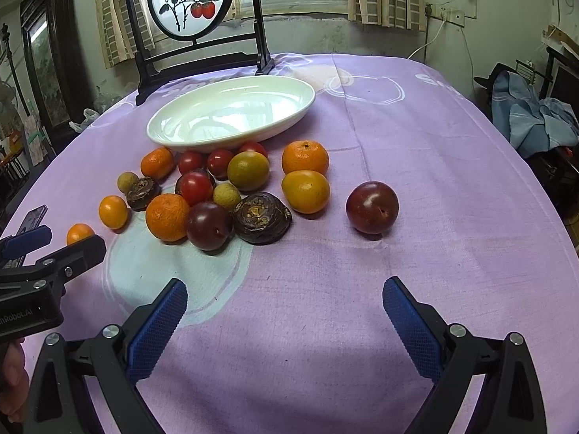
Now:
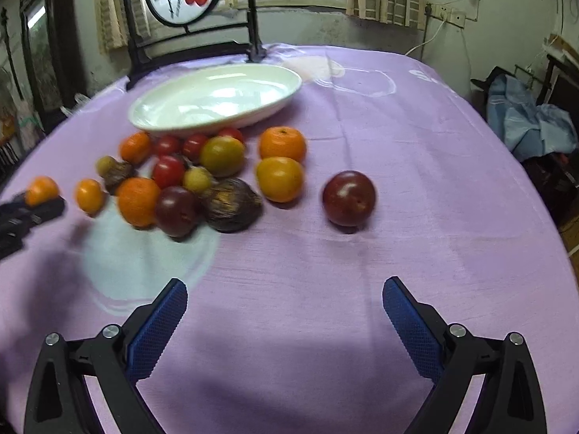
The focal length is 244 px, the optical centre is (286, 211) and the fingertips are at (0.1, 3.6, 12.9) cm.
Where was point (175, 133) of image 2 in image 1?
[196, 148]
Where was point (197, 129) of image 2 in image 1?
[218, 144]
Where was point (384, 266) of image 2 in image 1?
[407, 270]
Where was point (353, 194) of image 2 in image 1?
[377, 204]
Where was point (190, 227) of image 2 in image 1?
[223, 241]
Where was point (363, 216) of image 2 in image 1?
[387, 224]
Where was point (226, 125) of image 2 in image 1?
[248, 140]
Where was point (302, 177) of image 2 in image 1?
[328, 189]
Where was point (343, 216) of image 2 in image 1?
[369, 224]
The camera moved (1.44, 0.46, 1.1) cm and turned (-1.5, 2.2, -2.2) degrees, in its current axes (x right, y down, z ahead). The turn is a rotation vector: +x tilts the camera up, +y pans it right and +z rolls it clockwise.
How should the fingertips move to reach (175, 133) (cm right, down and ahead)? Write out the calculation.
Same point in image 1: (196, 148)
Lens distortion: too large to triangulate
Estimated depth ≈ 23.4 cm
Right of the camera ≈ -11.9 cm
Down from the camera ≈ -8.4 cm
Offset = (right, down, depth) − fingertips = (-11.9, -8.4, 23.4) − (0.1, 3.6, 12.9) = (-12.0, -12.0, 10.5) cm
Between the fingers? no
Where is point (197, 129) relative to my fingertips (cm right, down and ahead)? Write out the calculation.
Same point in image 1: (218, 144)
Lens distortion: too large to triangulate
Estimated depth ≈ 23.1 cm
Right of the camera ≈ -9.2 cm
Down from the camera ≈ -8.5 cm
Offset = (right, down, depth) − fingertips = (-9.2, -8.5, 23.1) − (0.1, 3.6, 12.9) = (-9.3, -12.1, 10.2) cm
Between the fingers? no
